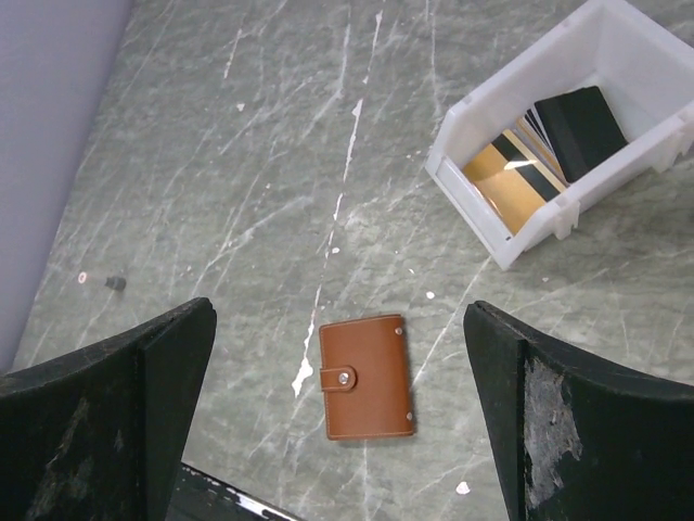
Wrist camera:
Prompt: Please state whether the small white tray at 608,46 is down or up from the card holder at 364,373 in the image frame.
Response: up

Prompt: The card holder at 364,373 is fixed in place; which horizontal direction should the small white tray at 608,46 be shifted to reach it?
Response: left

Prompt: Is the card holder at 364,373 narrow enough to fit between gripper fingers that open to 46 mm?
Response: no

